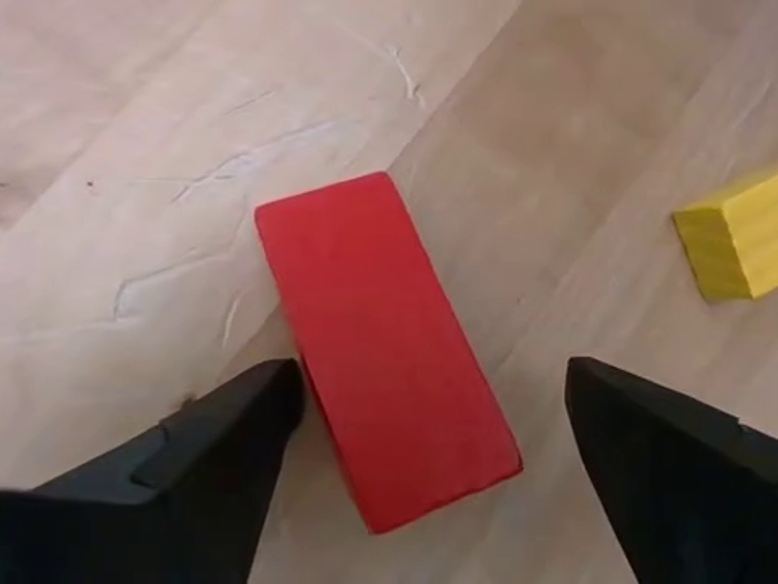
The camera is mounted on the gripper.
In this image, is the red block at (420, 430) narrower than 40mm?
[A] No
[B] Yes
[B]

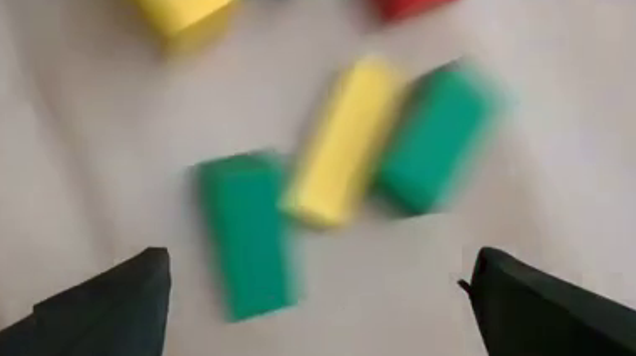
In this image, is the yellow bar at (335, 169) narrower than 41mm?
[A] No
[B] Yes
[B]

